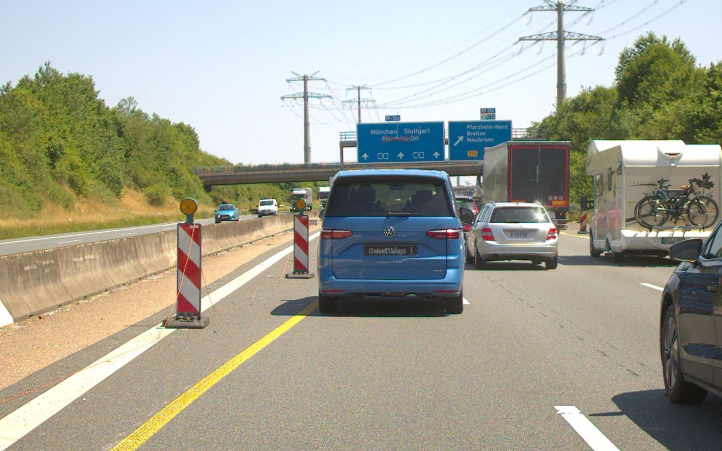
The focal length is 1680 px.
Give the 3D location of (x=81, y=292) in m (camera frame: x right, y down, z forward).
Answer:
(-3.99, 0.95, 24.03)

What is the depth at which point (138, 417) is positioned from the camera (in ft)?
37.5

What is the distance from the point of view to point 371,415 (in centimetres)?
1159

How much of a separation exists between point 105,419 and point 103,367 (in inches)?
137

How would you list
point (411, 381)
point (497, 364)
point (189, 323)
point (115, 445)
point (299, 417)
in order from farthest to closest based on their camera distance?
point (189, 323)
point (497, 364)
point (411, 381)
point (299, 417)
point (115, 445)

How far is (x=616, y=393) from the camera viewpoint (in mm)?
12942

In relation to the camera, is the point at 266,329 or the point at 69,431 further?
the point at 266,329

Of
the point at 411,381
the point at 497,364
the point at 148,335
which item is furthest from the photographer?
the point at 148,335

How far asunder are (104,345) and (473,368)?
411cm

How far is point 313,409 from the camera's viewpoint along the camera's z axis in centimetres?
1188

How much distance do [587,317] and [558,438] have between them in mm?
10653

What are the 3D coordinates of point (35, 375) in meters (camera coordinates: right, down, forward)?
(-2.70, 1.24, 14.00)

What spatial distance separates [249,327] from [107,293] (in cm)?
727

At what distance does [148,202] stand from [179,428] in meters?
8.70

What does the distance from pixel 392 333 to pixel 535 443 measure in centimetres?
822

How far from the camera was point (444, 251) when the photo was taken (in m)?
20.9

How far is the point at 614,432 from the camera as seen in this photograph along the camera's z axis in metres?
10.8

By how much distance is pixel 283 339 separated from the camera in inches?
696

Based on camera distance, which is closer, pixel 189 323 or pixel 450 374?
pixel 450 374

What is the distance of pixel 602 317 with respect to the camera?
21.0 meters

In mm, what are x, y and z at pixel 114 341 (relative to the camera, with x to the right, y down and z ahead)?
(-2529, 1181, 17330)

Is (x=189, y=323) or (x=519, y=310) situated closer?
(x=189, y=323)

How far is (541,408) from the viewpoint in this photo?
11.9 m
